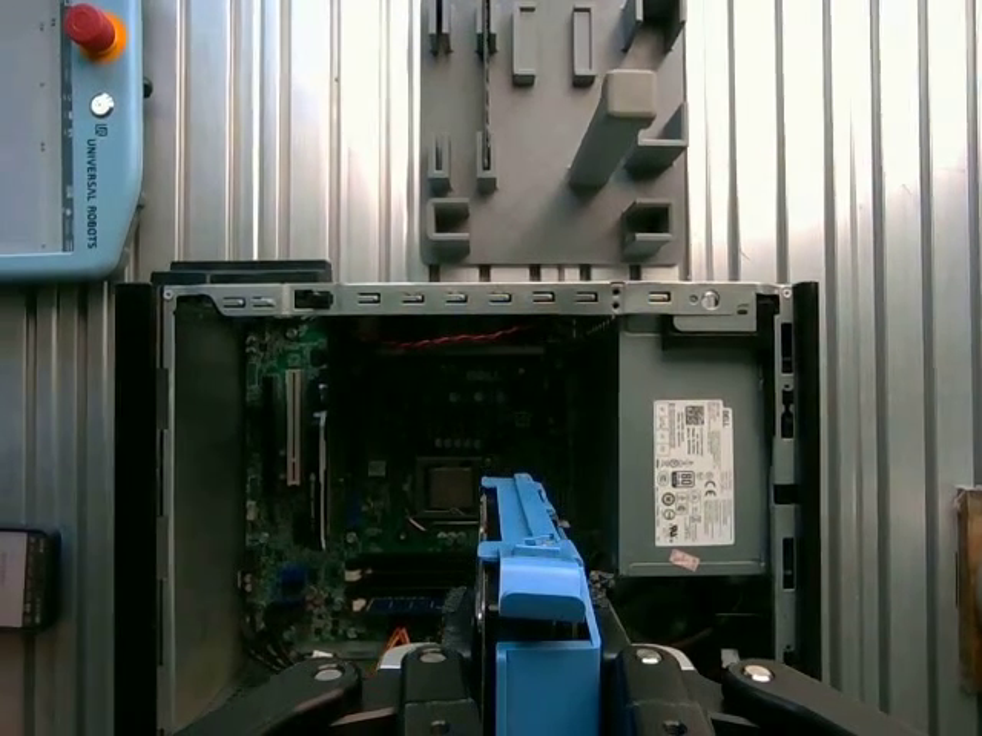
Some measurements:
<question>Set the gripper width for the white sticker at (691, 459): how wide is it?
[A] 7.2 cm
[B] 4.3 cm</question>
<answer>B</answer>
